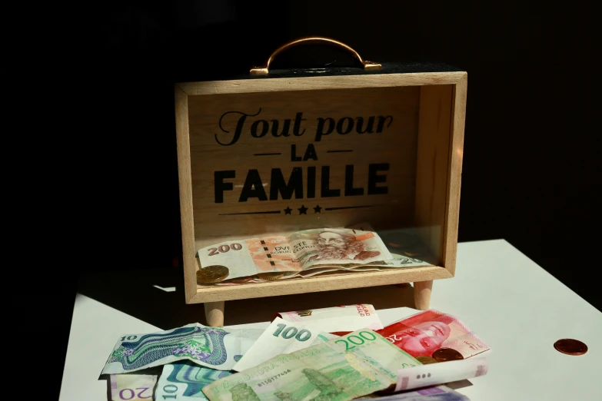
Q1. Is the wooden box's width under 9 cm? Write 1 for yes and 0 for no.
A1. 0

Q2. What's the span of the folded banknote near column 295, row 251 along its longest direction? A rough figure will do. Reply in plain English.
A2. Maybe 13 cm.

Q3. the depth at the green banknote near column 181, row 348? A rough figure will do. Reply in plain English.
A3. I'd estimate 67 cm.

